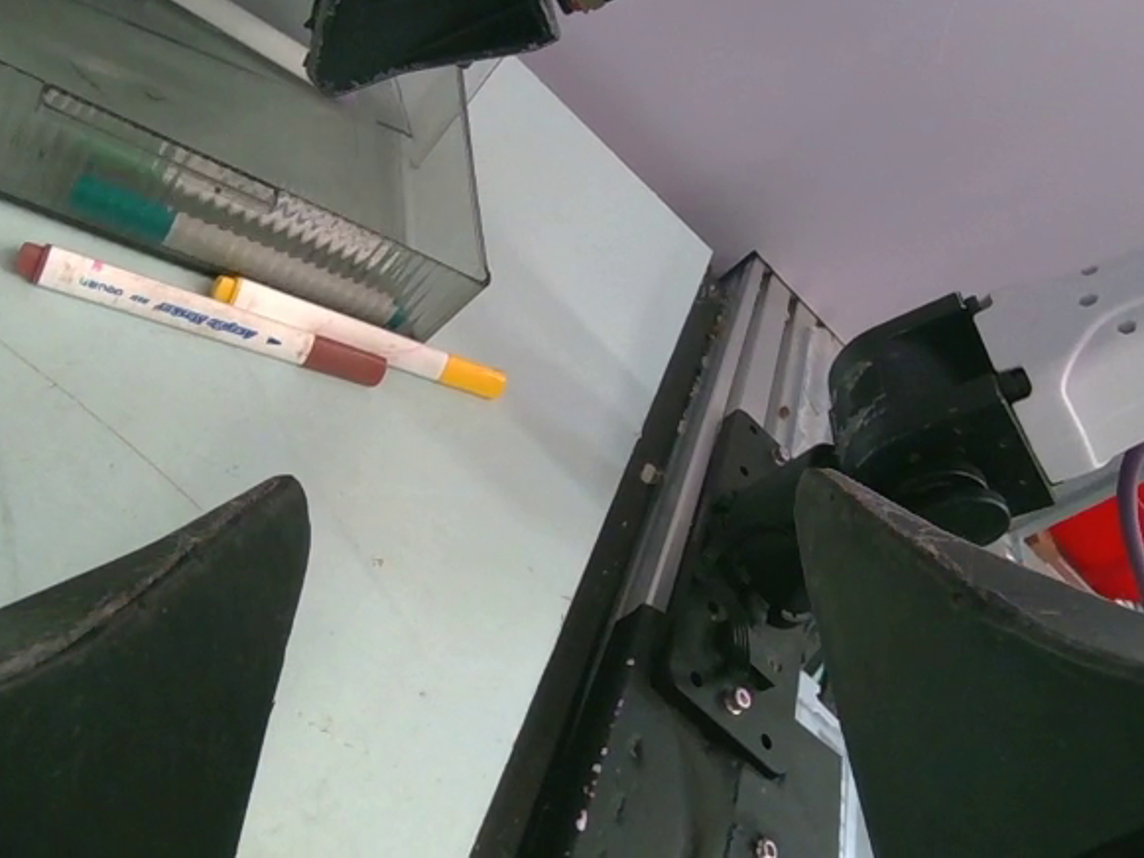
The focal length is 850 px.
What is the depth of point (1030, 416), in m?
0.295
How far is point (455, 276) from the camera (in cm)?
31.5
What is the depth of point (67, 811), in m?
0.077
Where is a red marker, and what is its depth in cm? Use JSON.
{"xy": [58, 268], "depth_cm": 25.4}
